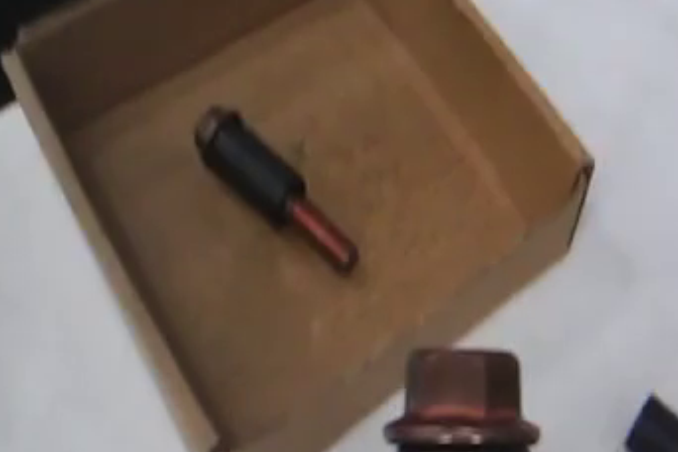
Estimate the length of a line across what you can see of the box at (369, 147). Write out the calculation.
True size ~ 14.5 cm
Endpoints: (112, 282), (520, 69)
Size in pixels = sqrt((520 - 112)**2 + (282 - 69)**2) = 460 px
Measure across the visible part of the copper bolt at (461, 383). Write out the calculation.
True size ~ 1.2 cm
Endpoints: (461, 349), (461, 445)
Size in pixels = 445 - 349 = 96 px
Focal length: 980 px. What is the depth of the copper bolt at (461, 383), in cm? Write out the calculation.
Distance from the camera = focal length * true size / size in pixels = 980 * 1.2 / 96 = 12.2 cm
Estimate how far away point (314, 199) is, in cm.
34.4
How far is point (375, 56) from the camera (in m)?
0.377
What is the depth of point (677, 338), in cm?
33.8
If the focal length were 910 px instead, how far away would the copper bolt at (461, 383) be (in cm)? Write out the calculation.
Distance from the camera = focal length * true size / size in pixels = 910 * 1.2 / 96 = 11.4 cm
